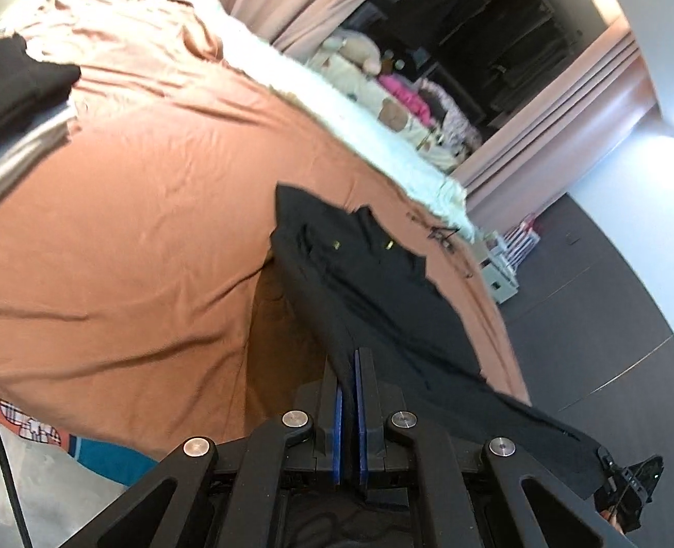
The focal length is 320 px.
Looking at this photo, what's the depth of the spot at (231, 343)? (in mm) Reply in plain English. -> The camera is 338mm from the spot at (231, 343).
Looking at this photo, what's the depth of the spot at (162, 295)? (in mm) Reply in plain English. -> The camera is 312mm from the spot at (162, 295).
Looking at this photo, what's the depth of the spot at (418, 53)? (in mm) Reply in plain English. -> The camera is 1604mm from the spot at (418, 53).
Looking at this photo, what's the depth of the spot at (248, 27)? (in mm) Reply in plain English. -> The camera is 1221mm from the spot at (248, 27).
Looking at this photo, what's the depth of the spot at (226, 82)? (in mm) Reply in plain English. -> The camera is 780mm from the spot at (226, 82).
